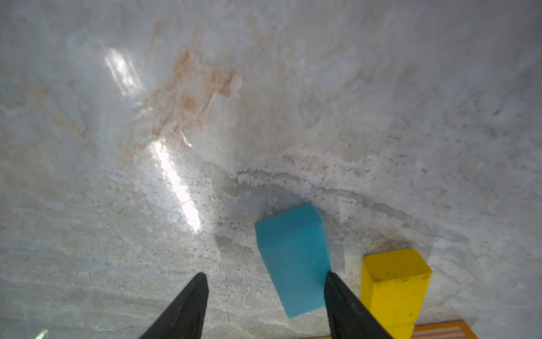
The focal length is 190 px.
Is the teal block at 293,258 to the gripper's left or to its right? right
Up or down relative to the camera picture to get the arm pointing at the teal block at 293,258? up
